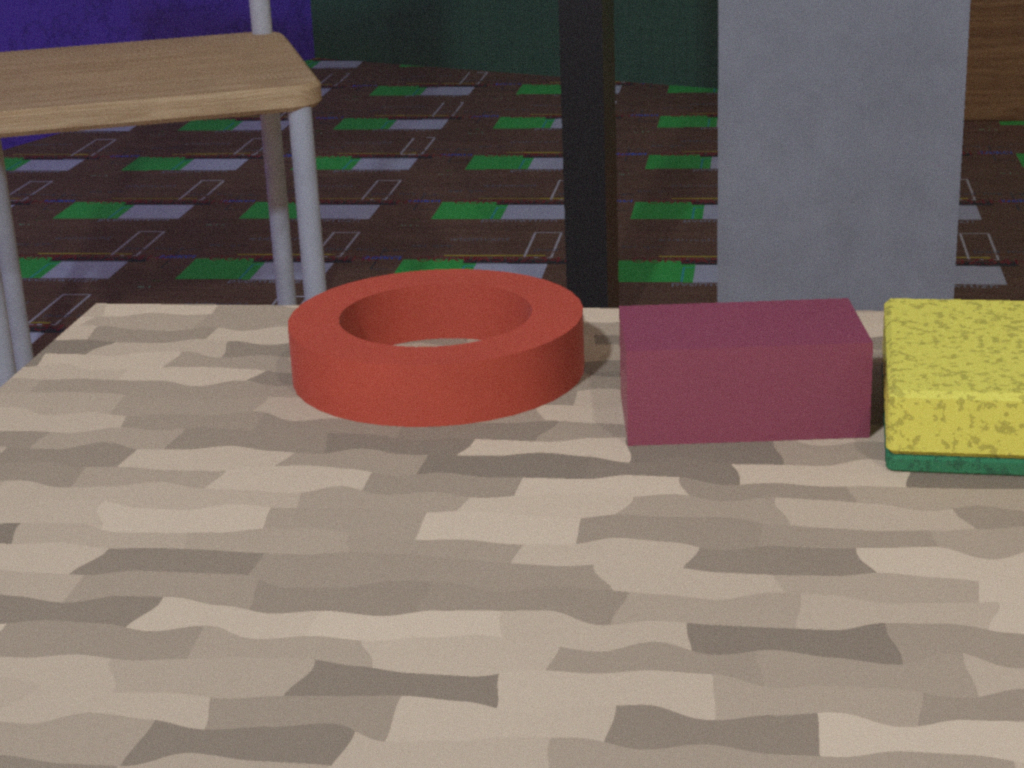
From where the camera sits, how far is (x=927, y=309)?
25.19 inches

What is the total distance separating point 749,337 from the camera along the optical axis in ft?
1.97

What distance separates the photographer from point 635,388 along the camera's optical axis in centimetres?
59.7

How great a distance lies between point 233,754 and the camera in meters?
0.43

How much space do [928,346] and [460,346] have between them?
0.17m

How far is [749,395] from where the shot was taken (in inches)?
23.53

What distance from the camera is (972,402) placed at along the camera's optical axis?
22.10 inches

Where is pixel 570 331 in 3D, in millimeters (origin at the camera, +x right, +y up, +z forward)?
(22, 20, 650)

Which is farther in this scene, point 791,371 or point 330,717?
point 791,371

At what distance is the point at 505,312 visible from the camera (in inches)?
27.62

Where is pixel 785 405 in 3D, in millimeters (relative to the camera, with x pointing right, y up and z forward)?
(95, -7, 599)

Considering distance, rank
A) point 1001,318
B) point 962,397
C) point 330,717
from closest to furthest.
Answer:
point 330,717, point 962,397, point 1001,318

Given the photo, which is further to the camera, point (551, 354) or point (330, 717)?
point (551, 354)

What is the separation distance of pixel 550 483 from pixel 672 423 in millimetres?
53

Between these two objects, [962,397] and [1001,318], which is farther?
[1001,318]

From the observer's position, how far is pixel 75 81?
82.39 inches

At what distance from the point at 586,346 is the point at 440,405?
0.320 ft

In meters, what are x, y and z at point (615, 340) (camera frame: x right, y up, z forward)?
(0.043, 0.018, 0.707)

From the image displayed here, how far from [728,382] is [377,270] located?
2.30 metres

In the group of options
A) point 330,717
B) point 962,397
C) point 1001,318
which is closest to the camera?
point 330,717

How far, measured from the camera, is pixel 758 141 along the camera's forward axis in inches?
72.33

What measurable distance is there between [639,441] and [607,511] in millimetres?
54

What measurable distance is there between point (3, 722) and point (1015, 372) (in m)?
0.34
